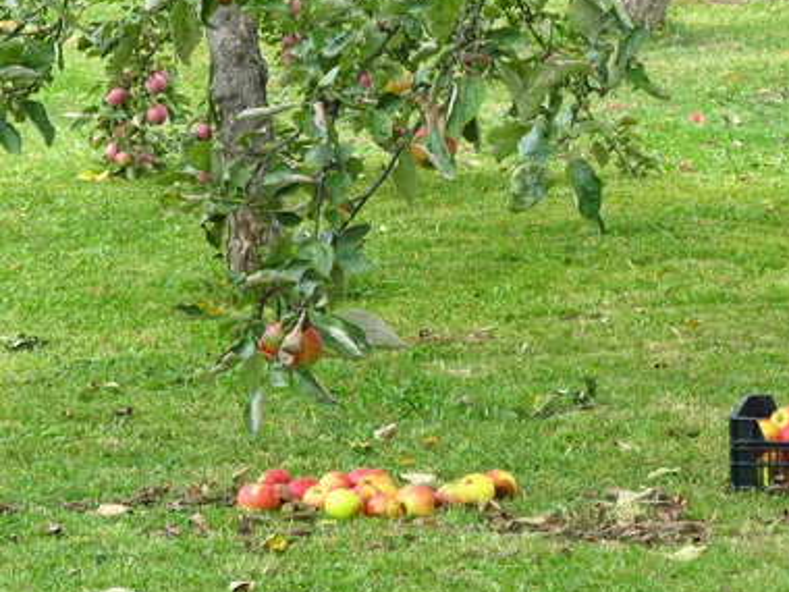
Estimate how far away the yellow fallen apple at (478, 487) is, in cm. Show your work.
Edge pixels: (456, 489), (495, 489)
Physical size ≈ 11.8 cm
Apparent size = 495 - 456 = 39 px
Focal length ≈ 4140 px
Depth = focal length × physical size / apparent size = 4140 × 11.8 / 39 = 1252.6 cm
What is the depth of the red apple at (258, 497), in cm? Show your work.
Edge pixels: (235, 497), (280, 497)
Physical size ≈ 13.2 cm
Apparent size = 280 - 235 = 45 px
Depth = focal length × physical size / apparent size = 4140 × 13.2 / 45 = 1214.4 cm
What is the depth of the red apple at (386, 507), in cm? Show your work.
Edge pixels: (363, 504), (403, 509)
Physical size ≈ 11.7 cm
Apparent size = √((403 - 363)² + (509 - 504)²) = 40 px
Depth = focal length × physical size / apparent size = 4140 × 11.7 / 40 = 1211.0 cm
